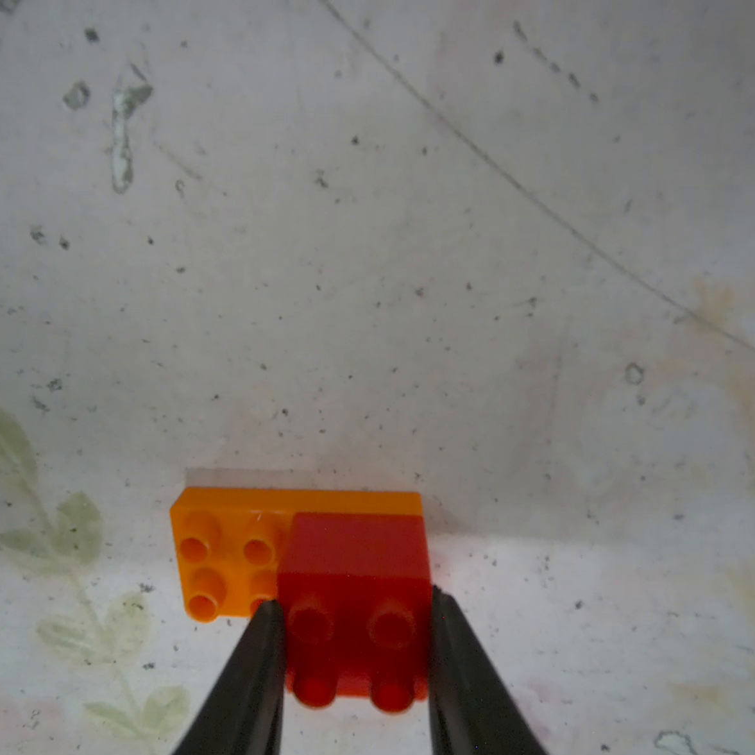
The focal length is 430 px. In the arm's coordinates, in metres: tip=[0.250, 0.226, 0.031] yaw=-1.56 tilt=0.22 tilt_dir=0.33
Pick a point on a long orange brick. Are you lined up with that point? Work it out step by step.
Long orange brick: pixel (226, 553)
Where the gripper would land: (352, 622)
Error right in the image ≈ -0.033 m
Error up in the image ≈ 0.004 m
Image right, in the arm's axes = (cos(yaw), sin(yaw)) = (cos(-1.56), sin(-1.56)) = (0.011, -1.000)
Image up, in the arm's axes = (-sin(yaw), cos(yaw)) = (1.000, 0.011)
Move = error right × image right + error up × image up = -0.033 × (0.011, -1.000) + 0.004 × (1.000, 0.011) = (0.004, 0.033) m
Goal = tip + move = (0.250, 0.226) + (0.004, 0.033) = (0.254, 0.259) m
Distance to move = √(0.004² + 0.033²) = 0.033 m
Lined up (within 0.02 m)? 0.033 ≥ 0.02, so no
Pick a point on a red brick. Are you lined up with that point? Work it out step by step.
Red brick: pixel (353, 560)
Where the gripper would land: (352, 622)
Error right in the image ≈ 0.000 m
Error up in the image ≈ 0.015 m
Image right, in the arm's axes = (cos(yaw), sin(yaw)) = (cos(-1.56), sin(-1.56)) = (0.011, -1.000)
Image up, in the arm's axes = (-sin(yaw), cos(yaw)) = (1.000, 0.011)
Move = error right × image right + error up × image up = 0.000 × (0.011, -1.000) + 0.015 × (1.000, 0.011) = (0.015, 0.000) m
Goal = tip + move = (0.250, 0.226) + (0.015, 0.000) = (0.265, 0.226) m
Distance to move = √(0.015² + 0.000²) = 0.015 m
Lined up (within 0.02 m)? 0.015 < 0.02, so yes
